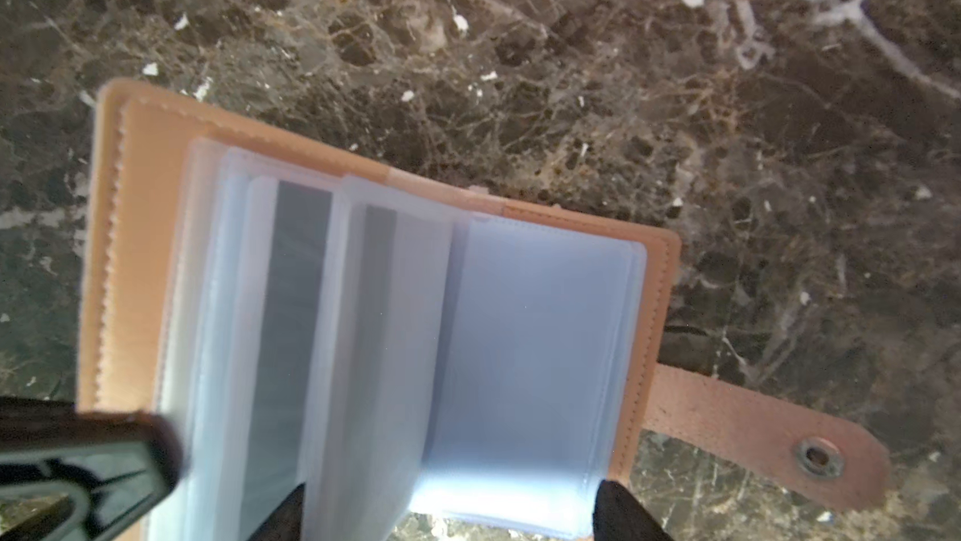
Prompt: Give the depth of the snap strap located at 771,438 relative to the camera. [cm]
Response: Roughly 12.6 cm.

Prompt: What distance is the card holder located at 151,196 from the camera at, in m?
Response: I'd estimate 0.088 m.

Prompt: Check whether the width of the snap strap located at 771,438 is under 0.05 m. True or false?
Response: true

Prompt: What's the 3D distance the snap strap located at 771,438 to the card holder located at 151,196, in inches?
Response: Around 7.5 in, point to point.

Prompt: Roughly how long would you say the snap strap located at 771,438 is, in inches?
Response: Around 3.2 in long.

